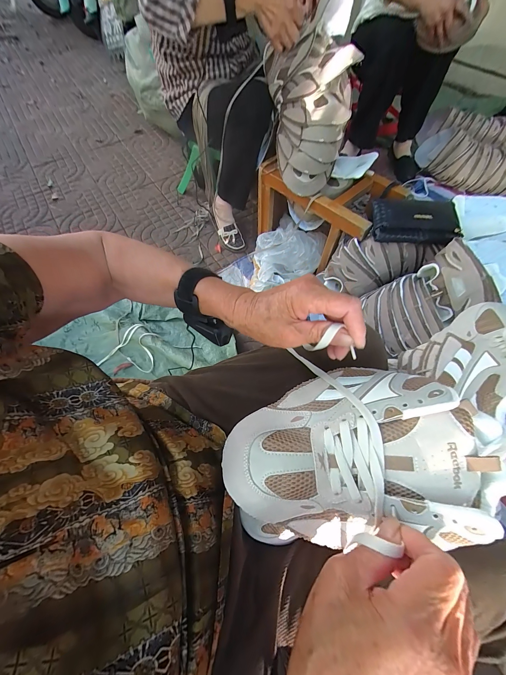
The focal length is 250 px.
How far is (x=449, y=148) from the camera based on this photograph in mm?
1010

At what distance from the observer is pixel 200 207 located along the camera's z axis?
1101 millimetres

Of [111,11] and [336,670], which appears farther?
[111,11]

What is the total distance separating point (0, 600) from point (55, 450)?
3.14 inches

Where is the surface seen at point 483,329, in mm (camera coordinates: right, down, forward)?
(301, -11, 330)

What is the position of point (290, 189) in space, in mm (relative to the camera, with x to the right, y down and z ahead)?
(102, -400, 684)

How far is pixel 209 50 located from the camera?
0.670m

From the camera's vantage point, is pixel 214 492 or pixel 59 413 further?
pixel 214 492

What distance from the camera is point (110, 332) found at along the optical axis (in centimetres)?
85.0

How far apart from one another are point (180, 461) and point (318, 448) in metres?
0.150

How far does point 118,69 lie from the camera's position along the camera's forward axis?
1.465 m

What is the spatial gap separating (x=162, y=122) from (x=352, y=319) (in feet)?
5.330

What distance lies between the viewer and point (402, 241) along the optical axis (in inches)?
24.69

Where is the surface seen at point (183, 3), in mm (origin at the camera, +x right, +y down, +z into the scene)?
(-130, -621, 471)

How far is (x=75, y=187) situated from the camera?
46.47 inches

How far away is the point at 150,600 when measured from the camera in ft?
0.547

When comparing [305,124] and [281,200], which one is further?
[281,200]

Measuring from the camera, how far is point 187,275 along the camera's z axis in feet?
0.930

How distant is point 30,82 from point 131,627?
2669 millimetres

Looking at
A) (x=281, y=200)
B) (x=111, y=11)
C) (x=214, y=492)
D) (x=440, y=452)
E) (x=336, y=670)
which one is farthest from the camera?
(x=111, y=11)

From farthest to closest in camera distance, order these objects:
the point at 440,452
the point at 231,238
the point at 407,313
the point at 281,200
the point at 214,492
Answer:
the point at 231,238, the point at 281,200, the point at 407,313, the point at 214,492, the point at 440,452

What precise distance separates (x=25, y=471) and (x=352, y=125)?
1.467 metres

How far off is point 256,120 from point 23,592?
0.956 m
